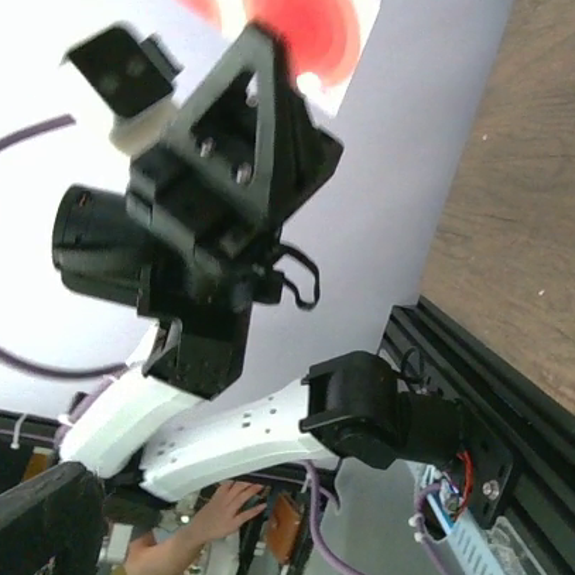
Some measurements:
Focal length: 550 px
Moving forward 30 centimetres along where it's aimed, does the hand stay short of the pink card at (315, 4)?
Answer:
No
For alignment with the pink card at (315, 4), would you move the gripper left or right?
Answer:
Left
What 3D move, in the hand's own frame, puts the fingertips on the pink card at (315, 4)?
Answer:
1.5 centimetres left, 8.4 centimetres up and 14.9 centimetres forward
